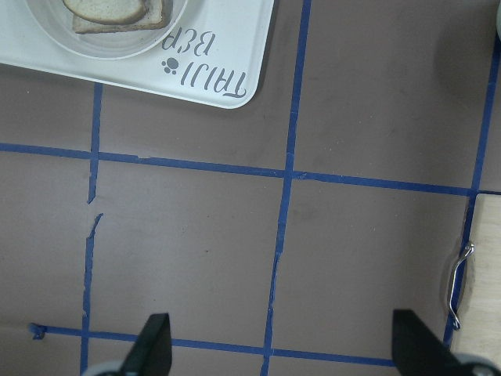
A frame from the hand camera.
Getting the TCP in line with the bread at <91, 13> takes 0.193 meters left and 0.224 meters up.
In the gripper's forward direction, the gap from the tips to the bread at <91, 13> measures 0.272 meters.
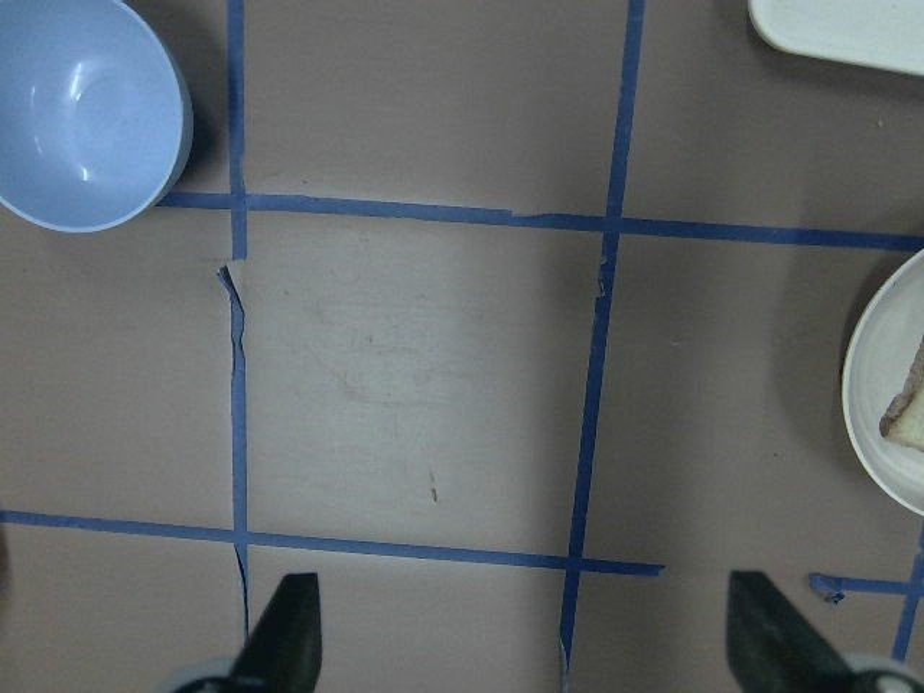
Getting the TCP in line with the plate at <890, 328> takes 0.255 meters right and 0.040 meters up.
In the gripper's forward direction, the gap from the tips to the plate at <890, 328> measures 0.273 meters.
